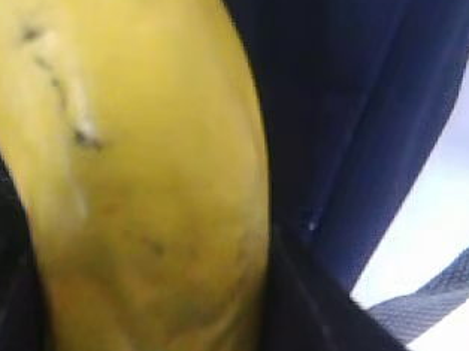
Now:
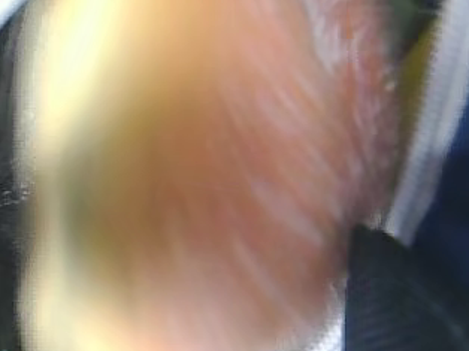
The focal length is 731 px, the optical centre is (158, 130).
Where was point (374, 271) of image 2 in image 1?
on the gripper
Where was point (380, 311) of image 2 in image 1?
on the gripper
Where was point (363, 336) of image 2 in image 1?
on the gripper
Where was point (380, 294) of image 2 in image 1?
on the gripper
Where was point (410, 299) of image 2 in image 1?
on the gripper
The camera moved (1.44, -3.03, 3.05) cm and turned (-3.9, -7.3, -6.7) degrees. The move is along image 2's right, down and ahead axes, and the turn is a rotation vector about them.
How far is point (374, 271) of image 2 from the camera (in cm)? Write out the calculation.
Match in image 1: it moves with the camera, so can't triangulate
Depth by eye ~ 10.5 cm
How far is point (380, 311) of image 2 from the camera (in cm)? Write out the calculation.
Match in image 1: it moves with the camera, so can't triangulate
Depth by eye ~ 10.4 cm
